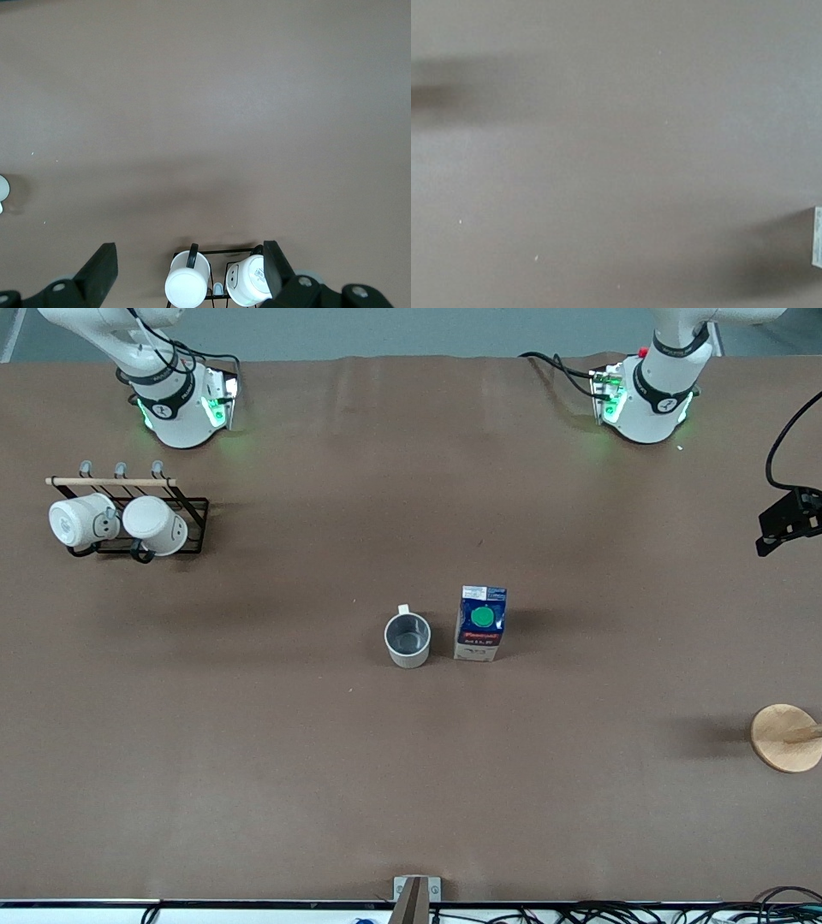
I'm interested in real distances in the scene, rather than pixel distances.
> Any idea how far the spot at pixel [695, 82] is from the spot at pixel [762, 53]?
3.3 inches
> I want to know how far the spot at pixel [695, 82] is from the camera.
23.9 inches
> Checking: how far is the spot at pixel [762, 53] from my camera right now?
24.3 inches
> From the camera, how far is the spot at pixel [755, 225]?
24.2 inches
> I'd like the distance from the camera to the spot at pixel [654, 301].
23.5 inches
